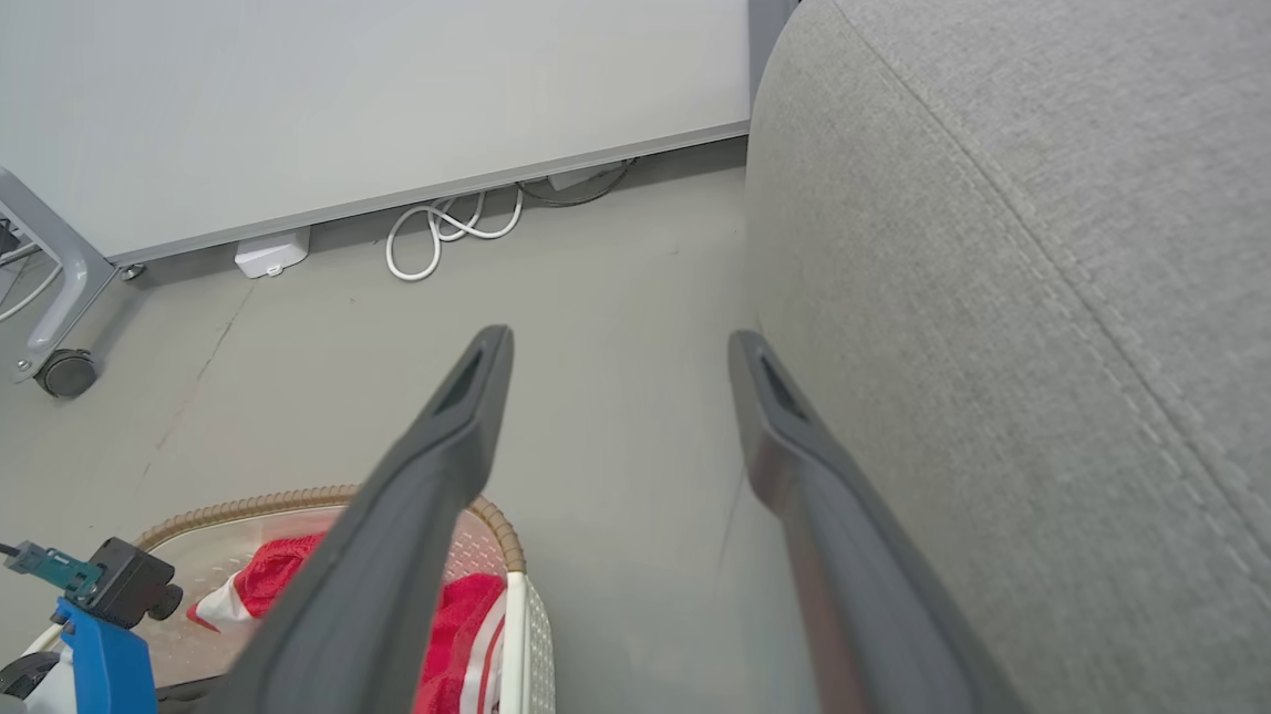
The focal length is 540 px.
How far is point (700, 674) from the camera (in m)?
0.377
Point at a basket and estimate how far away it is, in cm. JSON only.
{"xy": [208, 540], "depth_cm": 35.0}
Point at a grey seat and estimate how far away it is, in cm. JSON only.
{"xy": [1044, 151], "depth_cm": 15.5}
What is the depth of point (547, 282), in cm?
66.8
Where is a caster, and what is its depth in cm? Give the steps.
Location: (65, 378)
Edge pixels: (48, 393), (89, 352)
Span in the image = sqrt((89 - 48)^2 + (393 - 352)^2) = 58 px
Actual span: about 6.8 cm
Distance = focal length * actual span / span in the image = 540 * 6.8 / 58 = 63.3 cm
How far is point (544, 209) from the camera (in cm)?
76.7
